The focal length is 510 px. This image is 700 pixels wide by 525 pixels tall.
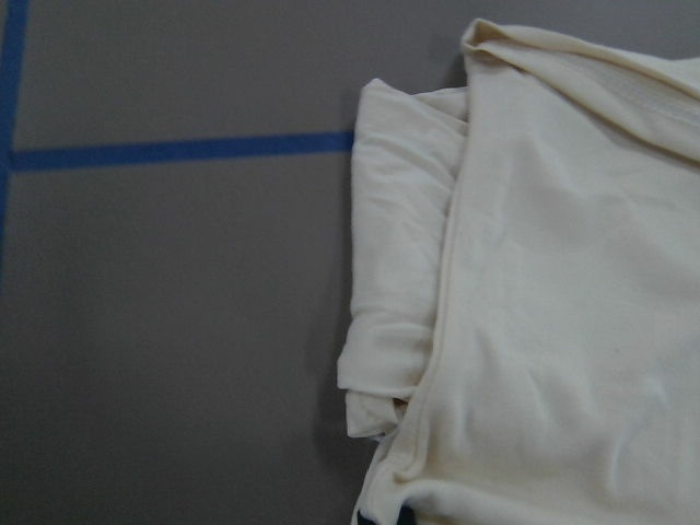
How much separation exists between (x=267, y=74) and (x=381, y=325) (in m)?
0.136

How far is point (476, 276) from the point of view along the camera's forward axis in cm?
21.9

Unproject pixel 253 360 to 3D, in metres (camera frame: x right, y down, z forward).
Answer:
(-0.040, 0.039, 0.211)

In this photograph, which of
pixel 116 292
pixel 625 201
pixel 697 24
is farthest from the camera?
pixel 697 24

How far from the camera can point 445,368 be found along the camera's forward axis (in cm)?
20.0

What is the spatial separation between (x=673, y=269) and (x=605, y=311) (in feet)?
0.126

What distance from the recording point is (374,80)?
0.250 meters

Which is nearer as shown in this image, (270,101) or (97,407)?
(97,407)

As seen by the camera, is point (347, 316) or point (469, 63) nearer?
point (347, 316)

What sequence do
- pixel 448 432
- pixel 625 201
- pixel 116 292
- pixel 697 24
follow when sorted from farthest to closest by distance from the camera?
pixel 697 24
pixel 625 201
pixel 116 292
pixel 448 432

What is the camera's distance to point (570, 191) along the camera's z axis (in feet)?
0.770

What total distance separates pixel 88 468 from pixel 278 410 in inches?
2.98

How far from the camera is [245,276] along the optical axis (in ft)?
0.724

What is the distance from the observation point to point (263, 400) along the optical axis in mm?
207

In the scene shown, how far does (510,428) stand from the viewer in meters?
0.195

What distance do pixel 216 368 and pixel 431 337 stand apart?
8.9 cm

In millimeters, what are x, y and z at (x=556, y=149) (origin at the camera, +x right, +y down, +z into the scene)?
(98, -56, 243)

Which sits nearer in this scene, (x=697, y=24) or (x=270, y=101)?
(x=270, y=101)

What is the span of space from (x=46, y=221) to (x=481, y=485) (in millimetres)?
211

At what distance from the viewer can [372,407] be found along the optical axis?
199 mm

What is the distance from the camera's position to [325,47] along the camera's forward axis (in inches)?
10.08

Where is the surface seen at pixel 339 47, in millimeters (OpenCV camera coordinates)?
(-6, -110, 256)

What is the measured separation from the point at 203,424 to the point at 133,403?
0.029 m
